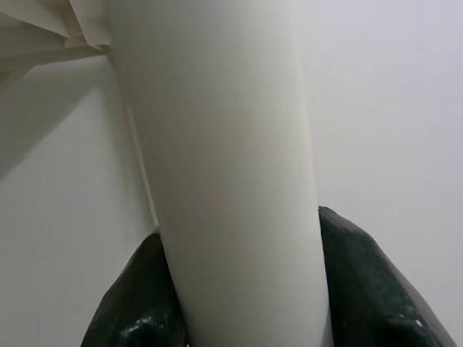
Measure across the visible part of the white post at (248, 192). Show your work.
Physical span ≈ 3.3 cm
Endpoints: (154, 202), (313, 186)
Apparent span = sqrt((313 - 154)^2 + (202 - 186)^2) = 160 px
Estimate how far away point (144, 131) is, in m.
0.06
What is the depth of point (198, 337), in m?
0.07
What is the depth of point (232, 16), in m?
0.06
